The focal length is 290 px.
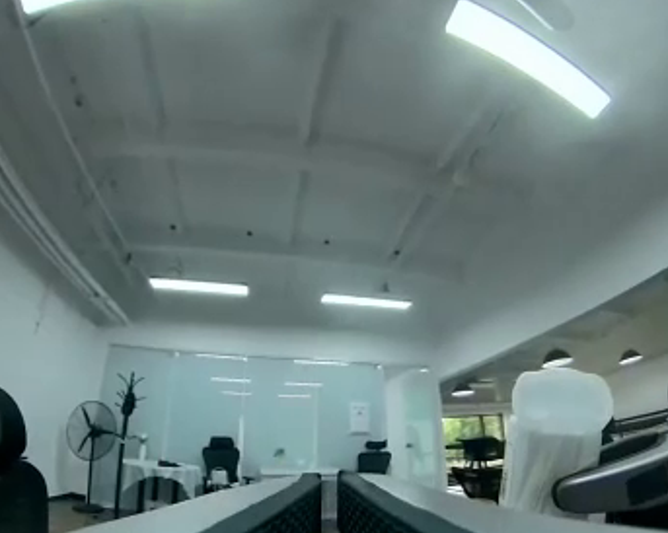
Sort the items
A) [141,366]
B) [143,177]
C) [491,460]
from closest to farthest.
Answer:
1. [491,460]
2. [143,177]
3. [141,366]

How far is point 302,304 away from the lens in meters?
4.715

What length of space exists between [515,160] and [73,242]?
501.9cm

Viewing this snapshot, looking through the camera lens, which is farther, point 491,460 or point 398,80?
point 398,80

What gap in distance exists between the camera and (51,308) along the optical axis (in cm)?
261.8

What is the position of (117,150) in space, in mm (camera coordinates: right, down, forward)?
(-2061, -1223, 2474)

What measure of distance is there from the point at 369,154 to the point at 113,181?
2.862 meters

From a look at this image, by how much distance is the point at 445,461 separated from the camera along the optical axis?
3810 mm

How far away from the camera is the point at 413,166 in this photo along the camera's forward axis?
3.120m

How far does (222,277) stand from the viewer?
14.435ft

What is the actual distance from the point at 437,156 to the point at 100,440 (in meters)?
5.156

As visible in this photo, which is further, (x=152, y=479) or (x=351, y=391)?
(x=351, y=391)

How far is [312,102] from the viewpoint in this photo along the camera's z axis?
248.5 cm

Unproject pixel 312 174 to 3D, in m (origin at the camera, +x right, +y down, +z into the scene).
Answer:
(-0.223, -1.000, 3.184)

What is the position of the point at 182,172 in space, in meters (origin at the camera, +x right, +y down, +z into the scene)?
(-1.626, -1.082, 3.013)

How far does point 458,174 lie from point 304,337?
3141 mm

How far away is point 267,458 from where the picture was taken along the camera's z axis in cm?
323.1

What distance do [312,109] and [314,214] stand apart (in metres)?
1.363

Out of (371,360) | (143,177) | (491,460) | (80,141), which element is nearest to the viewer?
(491,460)

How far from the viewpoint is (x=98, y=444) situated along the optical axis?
256.9 cm

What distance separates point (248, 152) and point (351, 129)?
0.989 metres

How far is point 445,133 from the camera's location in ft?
9.194

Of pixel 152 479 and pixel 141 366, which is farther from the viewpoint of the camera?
pixel 141 366
